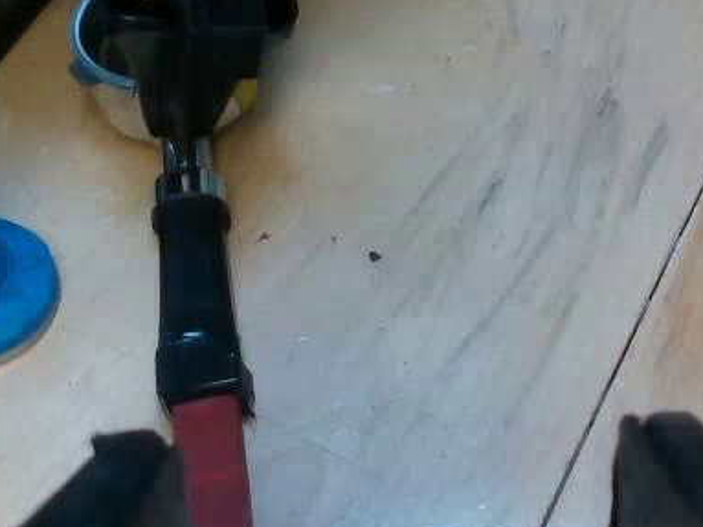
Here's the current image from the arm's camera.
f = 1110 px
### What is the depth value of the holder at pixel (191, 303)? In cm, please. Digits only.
34.4

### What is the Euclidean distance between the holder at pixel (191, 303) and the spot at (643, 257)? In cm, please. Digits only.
15.0

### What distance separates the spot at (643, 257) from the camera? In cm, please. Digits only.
37.1

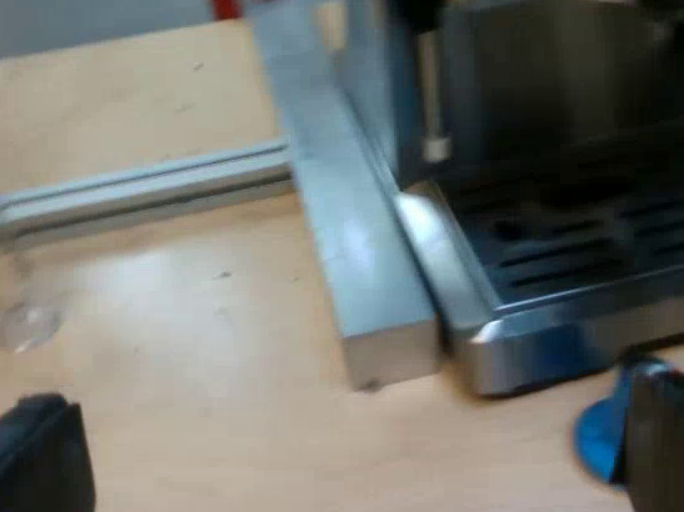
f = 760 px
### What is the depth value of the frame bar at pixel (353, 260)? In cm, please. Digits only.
43.0

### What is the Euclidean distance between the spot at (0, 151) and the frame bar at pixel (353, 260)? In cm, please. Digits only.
34.5

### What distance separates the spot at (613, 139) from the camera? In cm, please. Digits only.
48.2

